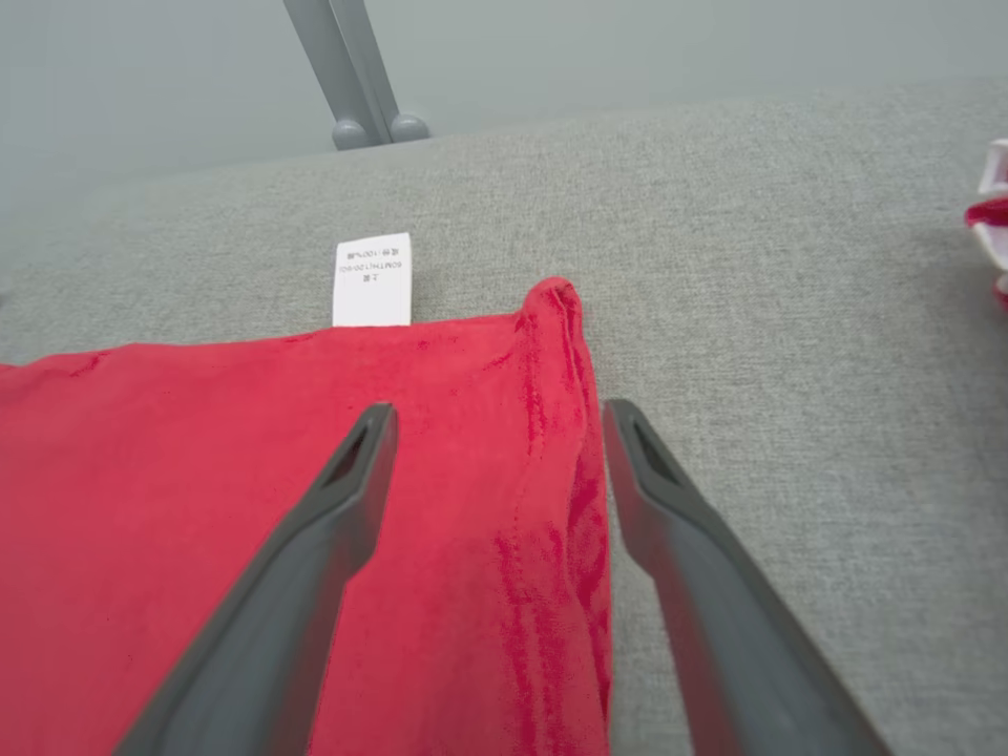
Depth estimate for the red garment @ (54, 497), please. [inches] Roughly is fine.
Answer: Around 6 in
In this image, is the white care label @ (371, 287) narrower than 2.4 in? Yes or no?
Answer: Yes
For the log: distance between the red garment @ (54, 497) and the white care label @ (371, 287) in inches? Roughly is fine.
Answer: Around 5 in
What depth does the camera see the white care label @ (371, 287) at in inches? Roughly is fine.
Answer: Around 7 in
